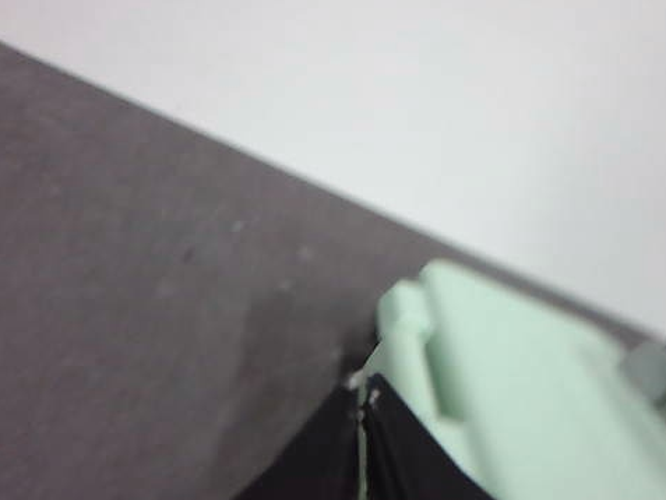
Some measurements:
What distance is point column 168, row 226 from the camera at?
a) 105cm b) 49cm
b

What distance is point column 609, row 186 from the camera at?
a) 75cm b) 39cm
a

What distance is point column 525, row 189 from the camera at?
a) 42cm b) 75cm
b

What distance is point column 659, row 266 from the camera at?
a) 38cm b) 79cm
b

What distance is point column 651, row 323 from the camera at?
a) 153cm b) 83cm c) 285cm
b

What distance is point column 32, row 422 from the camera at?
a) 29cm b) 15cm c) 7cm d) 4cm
a

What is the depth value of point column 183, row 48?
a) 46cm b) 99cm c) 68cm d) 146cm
c

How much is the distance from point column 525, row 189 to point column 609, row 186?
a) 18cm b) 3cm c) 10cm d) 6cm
c

